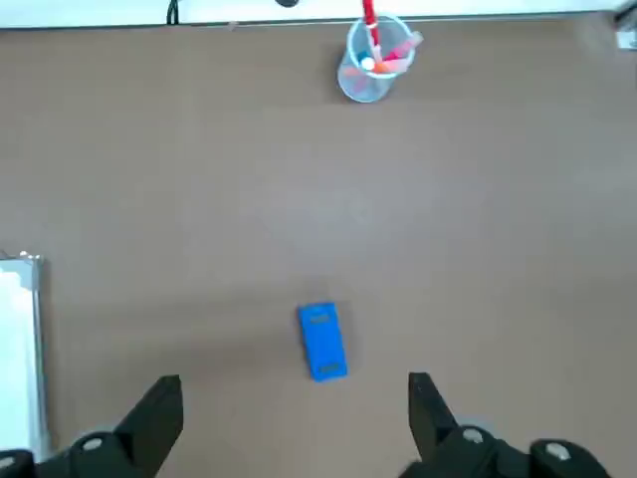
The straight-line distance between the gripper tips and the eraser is 411mm.
